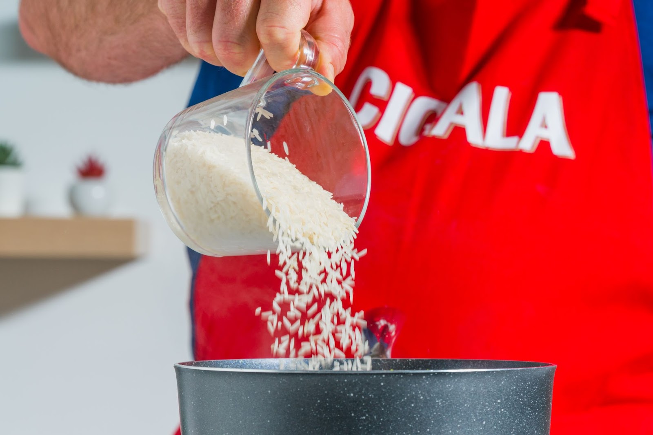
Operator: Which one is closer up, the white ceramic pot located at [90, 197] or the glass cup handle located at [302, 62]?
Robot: In this photo, of the white ceramic pot located at [90, 197] and the glass cup handle located at [302, 62], the one closer to the camera is the glass cup handle.
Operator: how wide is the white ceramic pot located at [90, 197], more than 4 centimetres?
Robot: yes
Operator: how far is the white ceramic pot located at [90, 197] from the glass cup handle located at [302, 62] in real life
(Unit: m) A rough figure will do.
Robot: Measured in 3D, the distance from the glass cup handle located at [302, 62] to the white ceramic pot located at [90, 197] is 0.91 metres.
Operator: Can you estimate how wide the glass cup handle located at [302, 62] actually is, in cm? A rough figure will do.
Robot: The width across the glass cup handle located at [302, 62] works out to 2 centimetres.
